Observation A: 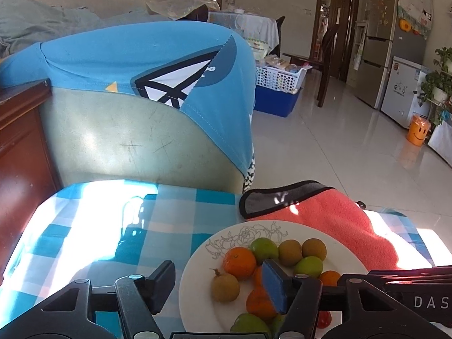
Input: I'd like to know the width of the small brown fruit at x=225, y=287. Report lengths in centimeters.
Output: 2.7cm
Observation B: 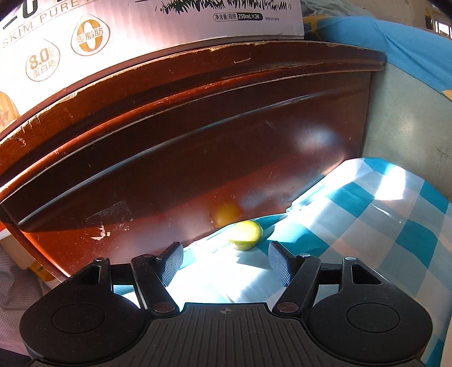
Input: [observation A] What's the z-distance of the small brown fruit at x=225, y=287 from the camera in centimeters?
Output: 21.5cm
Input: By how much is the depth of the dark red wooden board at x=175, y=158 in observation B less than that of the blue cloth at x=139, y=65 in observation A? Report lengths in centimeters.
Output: 11.9cm
